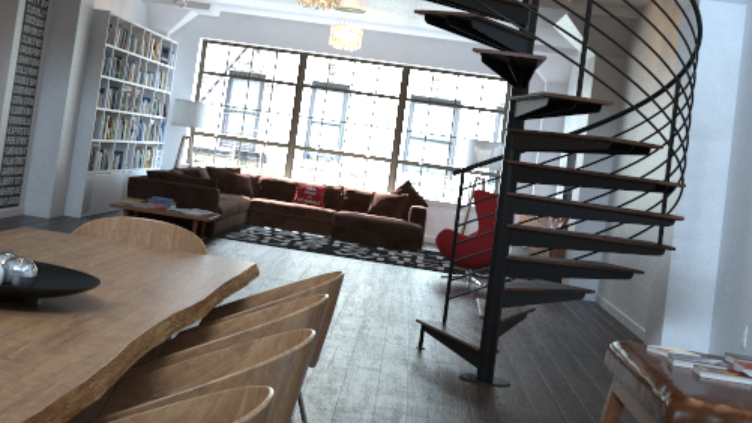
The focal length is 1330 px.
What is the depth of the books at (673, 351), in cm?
657.9
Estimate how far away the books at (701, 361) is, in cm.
625.6
